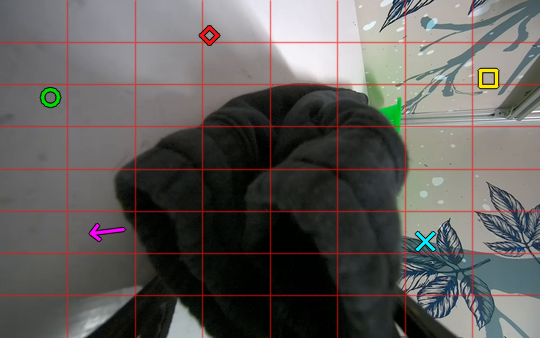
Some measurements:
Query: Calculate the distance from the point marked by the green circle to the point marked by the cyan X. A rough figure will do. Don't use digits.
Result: eighty-nine centimetres
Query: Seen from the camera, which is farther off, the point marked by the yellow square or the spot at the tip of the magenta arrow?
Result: the point marked by the yellow square
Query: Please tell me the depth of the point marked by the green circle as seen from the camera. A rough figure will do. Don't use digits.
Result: six centimetres
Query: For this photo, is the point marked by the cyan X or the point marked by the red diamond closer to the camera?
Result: the point marked by the red diamond
